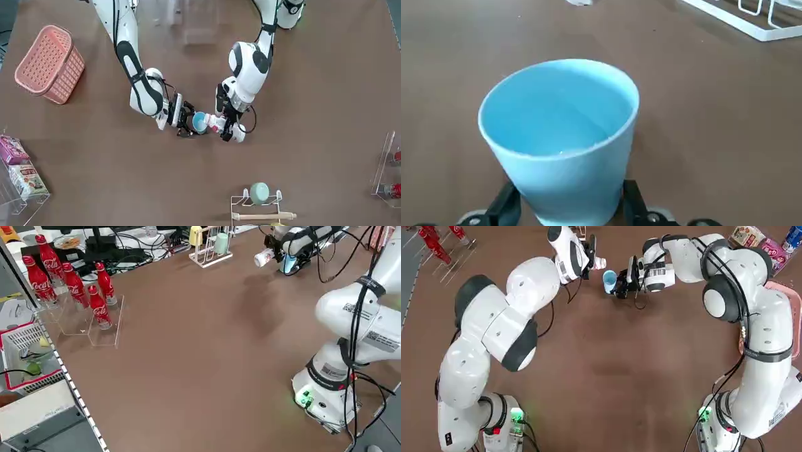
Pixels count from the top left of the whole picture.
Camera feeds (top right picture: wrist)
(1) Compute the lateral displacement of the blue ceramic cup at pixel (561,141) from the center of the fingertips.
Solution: The lateral shift required before the jaws line up with the blue ceramic cup at pixel (561,141) is 0.4 inches to the left.
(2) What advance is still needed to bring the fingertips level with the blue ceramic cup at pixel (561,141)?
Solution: The forward offset of the blue ceramic cup at pixel (561,141) from the gripper's fingertips along the tool axis is 1.1 inches.
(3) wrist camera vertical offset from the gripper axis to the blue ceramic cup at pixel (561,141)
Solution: In the wrist camera image, the vertical offset of the blue ceramic cup at pixel (561,141) from the gripper's pointing line is 0.9 inches up.
